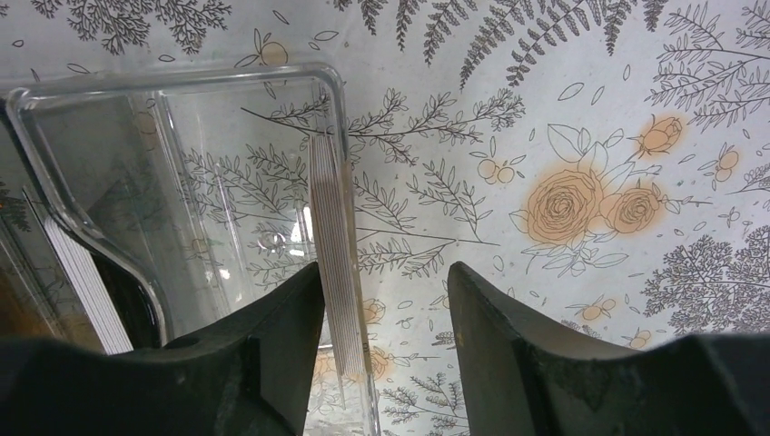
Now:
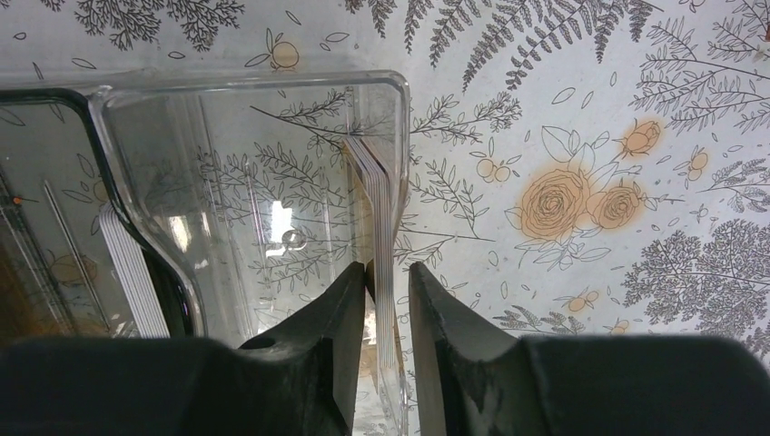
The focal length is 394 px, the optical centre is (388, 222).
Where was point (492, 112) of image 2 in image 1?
[493, 110]
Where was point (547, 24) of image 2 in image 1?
[551, 16]
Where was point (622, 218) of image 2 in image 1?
[640, 222]
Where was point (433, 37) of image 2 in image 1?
[427, 33]
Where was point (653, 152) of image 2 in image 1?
[674, 150]
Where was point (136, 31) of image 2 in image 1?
[127, 35]
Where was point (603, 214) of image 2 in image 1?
[618, 218]
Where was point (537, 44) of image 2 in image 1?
[539, 36]
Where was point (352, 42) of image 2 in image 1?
[342, 40]
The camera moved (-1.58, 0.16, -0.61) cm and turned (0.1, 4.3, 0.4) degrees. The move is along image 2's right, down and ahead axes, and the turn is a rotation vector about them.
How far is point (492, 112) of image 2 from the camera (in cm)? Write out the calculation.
In image 1: (493, 110)
Lens distortion: small
Corrected for the turn = (493, 110) rotated by (-0.1, -4.3, -0.4) degrees = (461, 112)
Shift in x = 461 - 492 = -31 px
Pixels from centre = 461 - 388 = 73 px
Depth = (focal length * move right - pixels from centre * move ahead) / shift = (394 * (-1.58) - 73 * (-0.61)) / (-31) = (-622.52 - (-44.53)) / (-31) = -577.99 / (-31) = 18.6 cm
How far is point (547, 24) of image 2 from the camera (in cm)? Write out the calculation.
In image 1: (551, 16)
Lens distortion: small
Corrected for the turn = (551, 16) rotated by (-0.1, -4.3, -0.4) degrees = (516, 21)
Shift in x = 516 - 547 = -31 px
Pixels from centre = 516 - 388 = 128 px
Depth = (focal length * move right - pixels from centre * move ahead) / shift = (394 * (-1.58) - 128 * (-0.61)) / (-31) = (-622.52 - (-78.08)) / (-31) = -544.44 / (-31) = 17.6 cm
